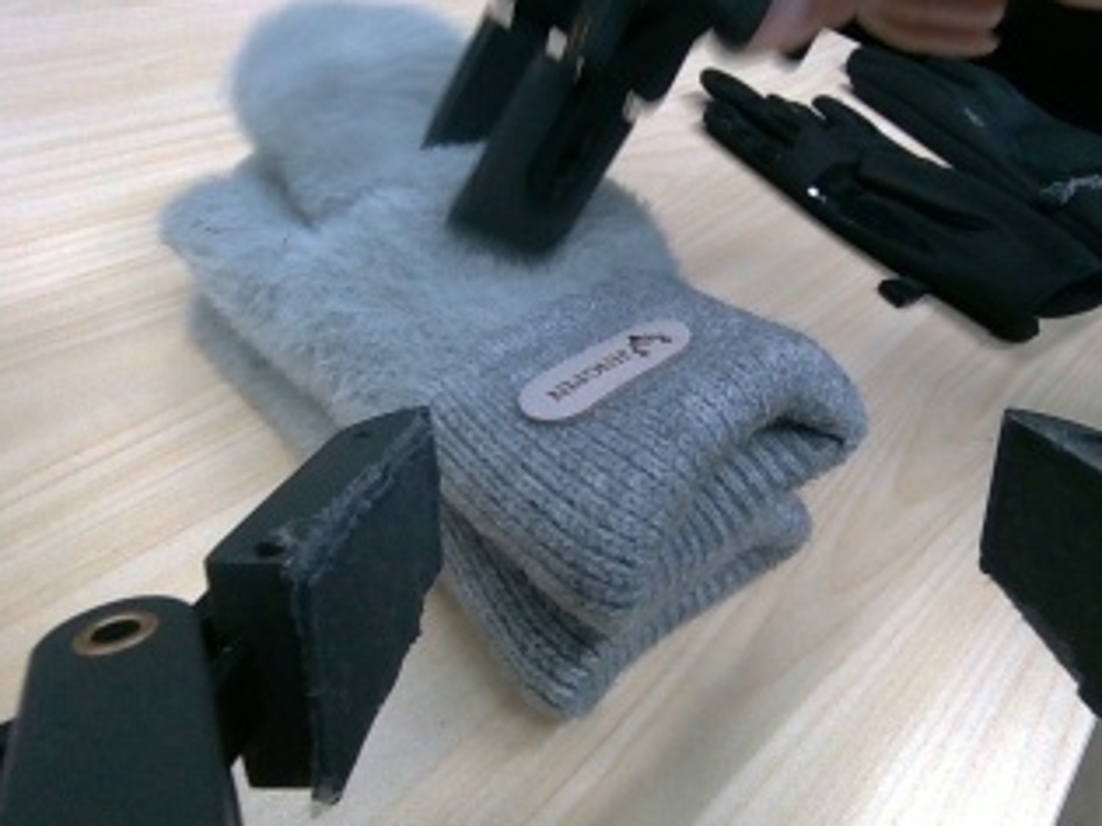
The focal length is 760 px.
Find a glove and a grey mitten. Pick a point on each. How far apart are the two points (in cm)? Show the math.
Glove: at (932, 222), depth ≈ 33.4 cm
Grey mitten: at (624, 509), depth ≈ 12.5 cm
Gap in the image plane ≈ 16.2 cm
Depth gap = 33.4 − 12.5 = 20.9 cm
Straight-line distance = √(gap in the image plane² + depth gap²) = √(16.2² + 20.9²) = 26.4 cm
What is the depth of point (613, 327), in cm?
15.5
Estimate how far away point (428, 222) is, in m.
0.175
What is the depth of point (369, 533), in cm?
7.3
